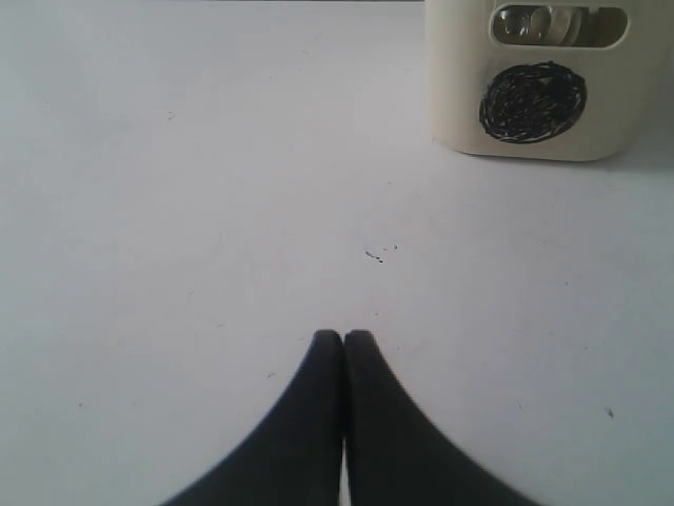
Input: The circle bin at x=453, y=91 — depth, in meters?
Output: Around 0.371 meters.
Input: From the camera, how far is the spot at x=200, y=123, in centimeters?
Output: Around 46.1 centimeters.
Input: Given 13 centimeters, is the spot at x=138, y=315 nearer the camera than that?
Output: No.
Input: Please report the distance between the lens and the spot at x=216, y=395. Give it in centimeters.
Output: Around 26.5 centimeters.
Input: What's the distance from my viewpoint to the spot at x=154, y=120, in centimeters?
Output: Around 46.6 centimeters.
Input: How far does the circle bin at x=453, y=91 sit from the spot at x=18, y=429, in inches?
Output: Around 13.0 inches.
